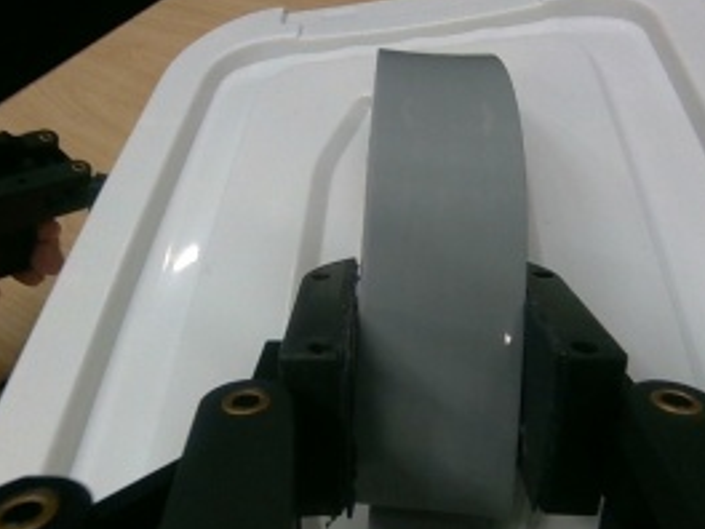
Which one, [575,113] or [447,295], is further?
[575,113]

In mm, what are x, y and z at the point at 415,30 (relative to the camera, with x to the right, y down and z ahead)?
(22, -81, 205)

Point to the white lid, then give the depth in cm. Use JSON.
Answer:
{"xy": [655, 233], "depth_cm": 13.4}

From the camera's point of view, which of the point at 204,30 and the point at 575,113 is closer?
the point at 575,113

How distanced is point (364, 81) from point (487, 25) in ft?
0.156

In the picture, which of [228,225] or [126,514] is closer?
[126,514]

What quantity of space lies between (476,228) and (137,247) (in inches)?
4.43

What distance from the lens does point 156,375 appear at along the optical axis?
0.142 m

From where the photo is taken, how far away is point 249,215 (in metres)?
0.172

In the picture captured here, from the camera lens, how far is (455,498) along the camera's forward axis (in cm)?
8.8

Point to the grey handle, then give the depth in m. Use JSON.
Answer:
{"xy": [444, 327], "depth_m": 0.088}

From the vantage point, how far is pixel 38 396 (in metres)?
0.139

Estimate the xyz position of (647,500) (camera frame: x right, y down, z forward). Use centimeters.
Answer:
(3.1, 2.5, 5.9)

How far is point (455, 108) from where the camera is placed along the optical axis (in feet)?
0.356

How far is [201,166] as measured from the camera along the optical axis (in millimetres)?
190

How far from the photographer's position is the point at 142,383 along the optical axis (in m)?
0.141

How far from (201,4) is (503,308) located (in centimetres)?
57.1

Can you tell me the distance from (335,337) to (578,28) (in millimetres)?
166

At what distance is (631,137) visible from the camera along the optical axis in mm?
162
